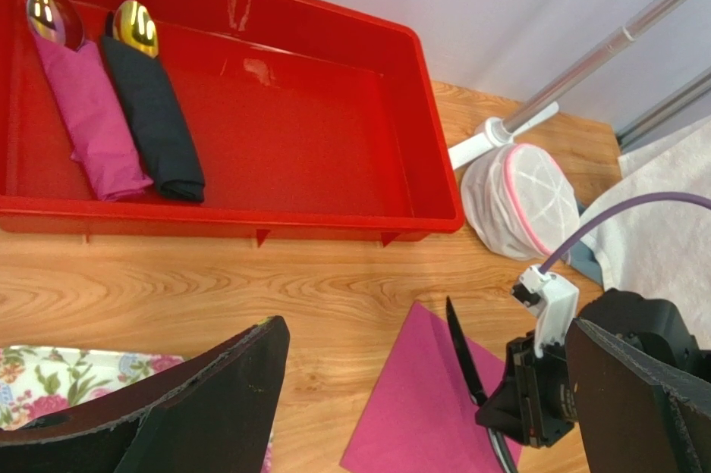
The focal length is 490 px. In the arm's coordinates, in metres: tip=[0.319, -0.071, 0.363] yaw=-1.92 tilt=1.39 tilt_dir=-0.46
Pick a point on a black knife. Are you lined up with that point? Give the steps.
Black knife: pixel (474, 386)
Spot straight below the gripper: (221, 454)
Gap right in the picture ≈ 0.239 m
Gap up in the picture ≈ 0.083 m
Picture right, in the arm's axes = (cos(yaw), sin(yaw)) = (cos(-1.92), sin(-1.92)) = (-0.342, -0.940)
Picture up, in the arm's axes = (-sin(yaw), cos(yaw)) = (0.940, -0.342)
Move = gap right * picture right + gap up * picture up = 0.239 * (-0.342, -0.940) + 0.083 * (0.940, -0.342) = (-0.004, -0.253) m
Goal = tip + move = (0.319, -0.071) + (-0.004, -0.253) = (0.315, -0.324) m
Distance to move = sqrt((-0.004)^2 + (-0.253)^2) = 0.253 m
Lined up (within 0.02 m)? 0.253 >= 0.02, so no
